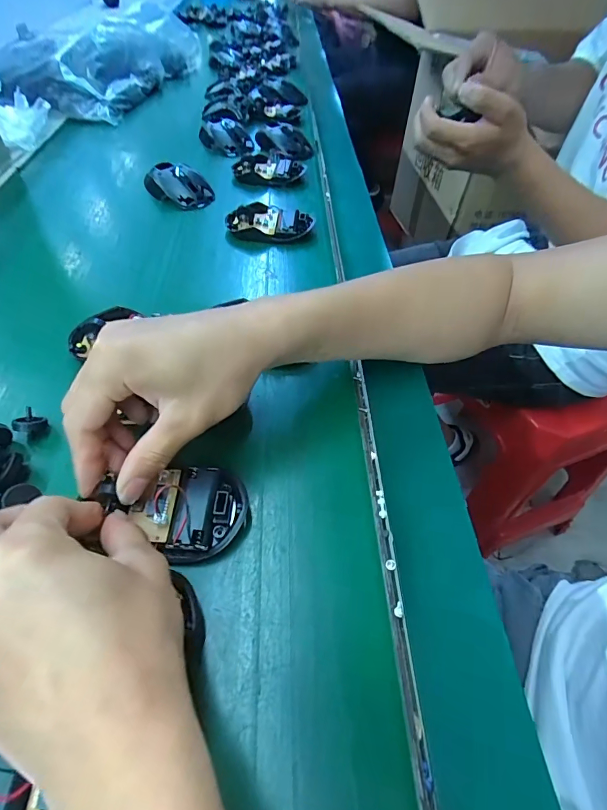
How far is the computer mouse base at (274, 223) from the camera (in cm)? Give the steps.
Endpoints: (225, 218), (313, 228)
Physical size ≈ 9.6 cm
Apparent size = √((313 - 225)² + (228 - 218)²) = 89 px
Focal length ≈ 400 px
Depth = focal length · physical size / apparent size = 400 · 9.6 / 89 = 43.1 cm
